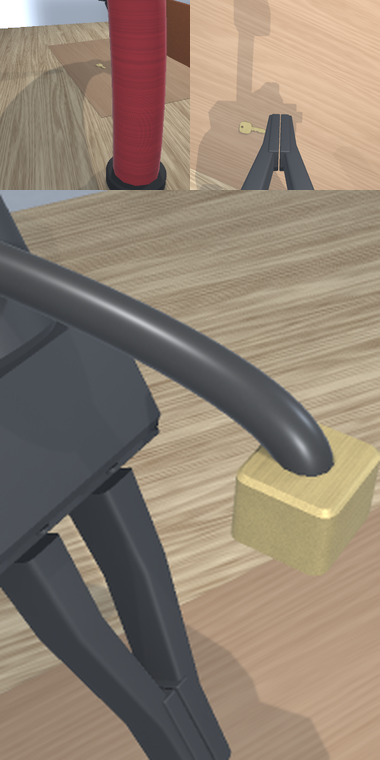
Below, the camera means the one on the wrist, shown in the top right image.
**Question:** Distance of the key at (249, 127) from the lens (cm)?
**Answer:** 23.5 cm

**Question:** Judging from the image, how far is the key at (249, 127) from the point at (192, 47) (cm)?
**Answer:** 14.9 cm

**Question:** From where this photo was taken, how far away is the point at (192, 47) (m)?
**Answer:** 0.221 m

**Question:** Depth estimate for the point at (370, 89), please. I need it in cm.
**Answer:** 22.6 cm

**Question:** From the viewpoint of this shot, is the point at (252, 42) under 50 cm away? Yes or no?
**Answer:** Yes

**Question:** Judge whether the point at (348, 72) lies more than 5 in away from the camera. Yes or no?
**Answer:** Yes

